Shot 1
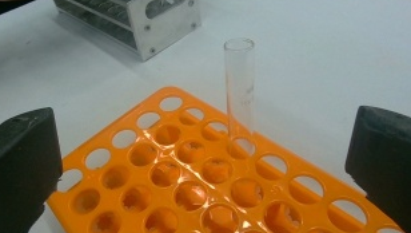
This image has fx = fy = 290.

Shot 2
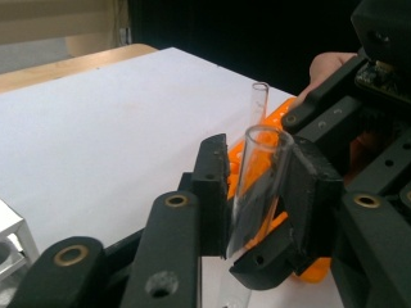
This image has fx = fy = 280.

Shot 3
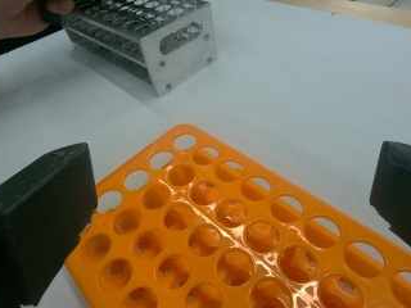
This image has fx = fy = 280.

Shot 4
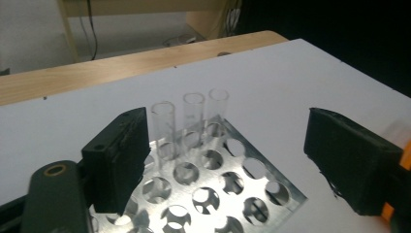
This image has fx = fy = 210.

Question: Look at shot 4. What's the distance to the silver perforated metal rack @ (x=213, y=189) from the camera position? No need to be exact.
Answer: Approximately 6 inches

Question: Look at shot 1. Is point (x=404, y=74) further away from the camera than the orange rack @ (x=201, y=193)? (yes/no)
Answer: Yes

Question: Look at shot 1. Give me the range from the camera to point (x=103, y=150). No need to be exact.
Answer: Approximately 9 inches

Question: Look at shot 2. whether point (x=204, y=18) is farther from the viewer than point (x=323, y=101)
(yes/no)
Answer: Yes

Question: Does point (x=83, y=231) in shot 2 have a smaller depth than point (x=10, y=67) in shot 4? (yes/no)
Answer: Yes

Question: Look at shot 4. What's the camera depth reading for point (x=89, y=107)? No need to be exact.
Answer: Approximately 11 inches

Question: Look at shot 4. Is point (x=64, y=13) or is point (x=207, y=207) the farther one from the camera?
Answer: Point (x=64, y=13)

